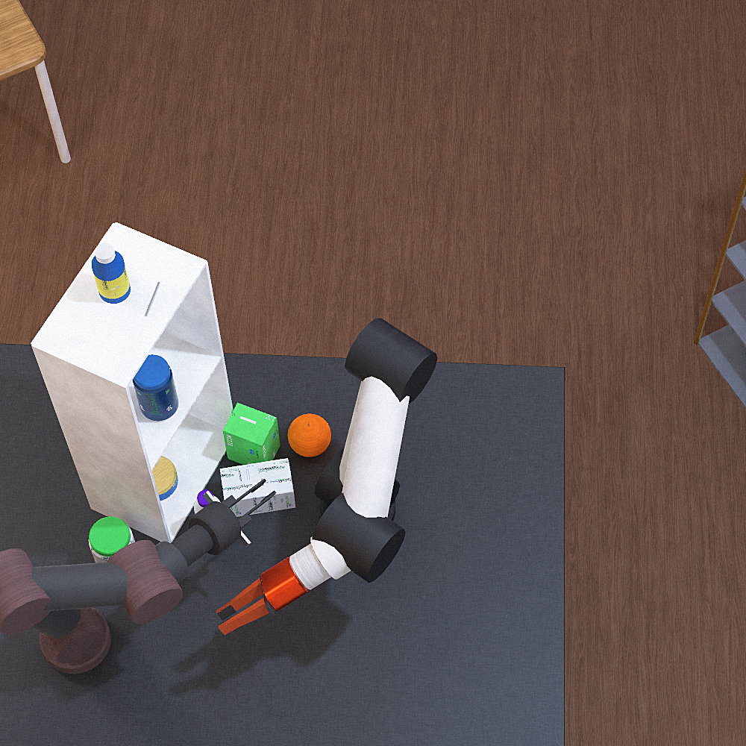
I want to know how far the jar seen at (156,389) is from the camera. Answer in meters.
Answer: 2.9
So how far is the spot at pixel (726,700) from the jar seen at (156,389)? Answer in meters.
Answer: 1.8
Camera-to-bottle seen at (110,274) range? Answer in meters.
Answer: 2.7
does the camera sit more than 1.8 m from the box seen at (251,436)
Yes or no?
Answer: Yes
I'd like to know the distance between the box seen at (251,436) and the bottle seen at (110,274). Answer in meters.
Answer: 0.6
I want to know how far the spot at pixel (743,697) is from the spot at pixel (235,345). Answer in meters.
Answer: 1.6
